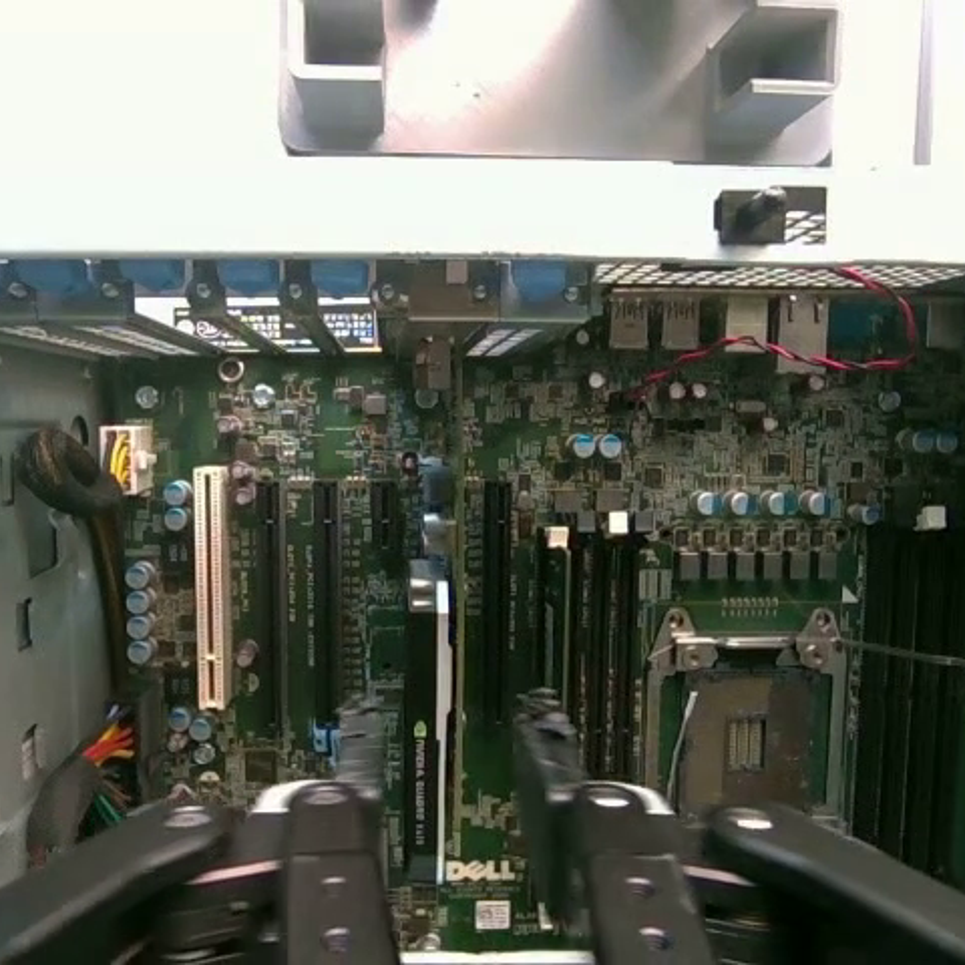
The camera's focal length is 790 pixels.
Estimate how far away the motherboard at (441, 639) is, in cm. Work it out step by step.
True span ≈ 26.9 cm
Opposite edges: (151, 681), (867, 578)
Span in pixels = sqrt((867 - 151)^2 + (681 - 578)^2) = 723 px
Depth = focal length * true span / span in pixels = 790 * 26.9 / 723 = 29.4 cm
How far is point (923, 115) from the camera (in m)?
0.299
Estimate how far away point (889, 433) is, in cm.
29.1
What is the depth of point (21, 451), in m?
0.225
